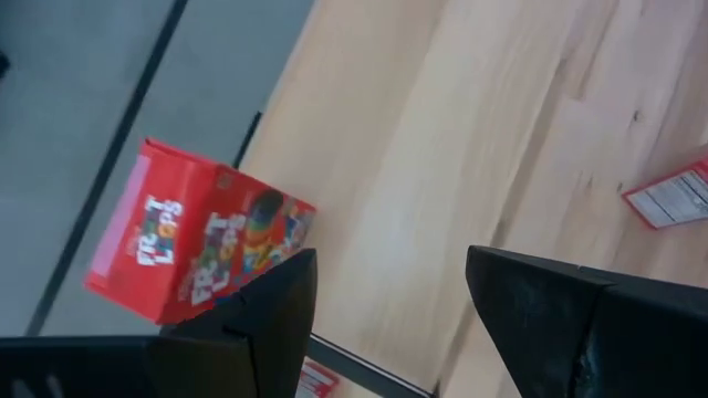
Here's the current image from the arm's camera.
Depth estimate for point <592, 238>, please. A rough figure will do. Don't use digits.
=> Thirty-five centimetres.
Range to point <79, 206>? A rough figure will do. Don't use digits.
=> One hundred fifty-nine centimetres.
Say the depth of point <138, 91>. A rough figure will do. Don't use digits.
=> One hundred sixty-three centimetres.
Please tell me the depth of point <219, 70> as seen from the camera. A rough figure will do. Don't use digits.
=> One hundred fifty-five centimetres.
Estimate the true distance between point <592, 238> and point <103, 121>. A rough figure will do. Don't use digits.
=> One hundred ninety-six centimetres.
depth from camera for point <64, 228>
A rough figure will do. Don't use digits.
=> One hundred fifty-nine centimetres.
dist point <79, 206> to point <219, 70>? A rough figure will do. Don't use digits.
=> Eighty-eight centimetres.
